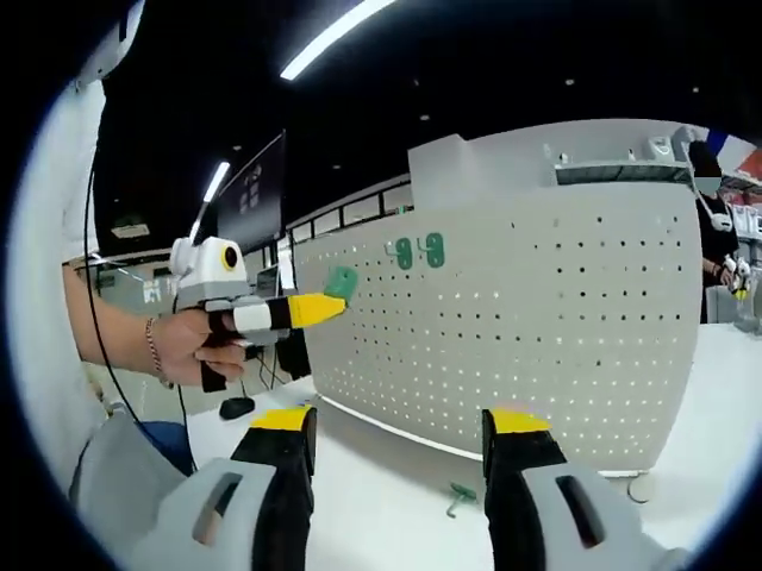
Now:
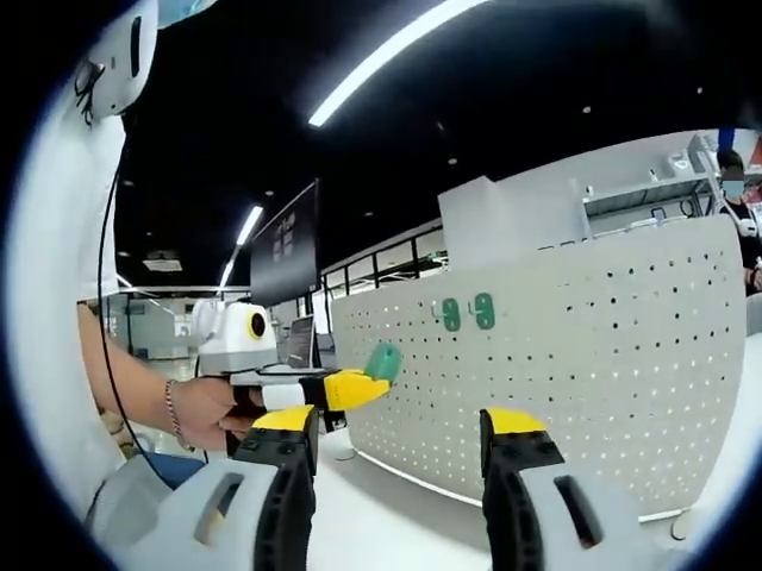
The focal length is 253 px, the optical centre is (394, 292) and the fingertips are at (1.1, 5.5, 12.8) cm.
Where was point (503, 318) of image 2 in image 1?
[452, 256]
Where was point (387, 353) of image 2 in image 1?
[344, 275]
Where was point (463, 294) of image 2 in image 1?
[416, 233]
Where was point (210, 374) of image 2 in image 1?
[187, 306]
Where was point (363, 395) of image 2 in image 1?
[322, 313]
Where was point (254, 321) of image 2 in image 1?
[227, 254]
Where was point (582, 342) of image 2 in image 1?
[535, 286]
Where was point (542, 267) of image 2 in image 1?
[498, 210]
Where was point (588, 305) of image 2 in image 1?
[539, 251]
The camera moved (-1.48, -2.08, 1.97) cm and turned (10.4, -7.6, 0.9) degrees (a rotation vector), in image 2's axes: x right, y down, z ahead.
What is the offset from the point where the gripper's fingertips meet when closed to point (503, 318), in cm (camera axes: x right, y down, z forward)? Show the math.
Match in image 1: (452, 256)
Lens distortion: too large to triangulate
Depth by eye ≈ 27.7 cm
Right of the camera ≈ 12.7 cm
Down from the camera ≈ 3.0 cm
From the fingertips = (right, down, depth) - fingertips = (12.7, 3.0, 27.7) - (1.1, 5.5, 12.8) = (11.6, -2.5, 14.9) cm
Between the fingers? no
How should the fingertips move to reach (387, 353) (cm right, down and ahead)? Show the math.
Match in image 1: (344, 275)
Lens distortion: too large to triangulate
Depth by eye ≈ 19.4 cm
Right of the camera = (x - centre x) × depth / focal length = (387 - 394) × 19.4 / 253 = -0.5 cm
Down from the camera = (y - centre y) × depth / focal length = (353 - 292) × 19.4 / 253 = 4.7 cm
From the fingertips = (right, down, depth) - fingertips = (-0.5, 4.7, 19.4) - (1.1, 5.5, 12.8) = (-1.6, -0.8, 6.6) cm
Between the fingers? no
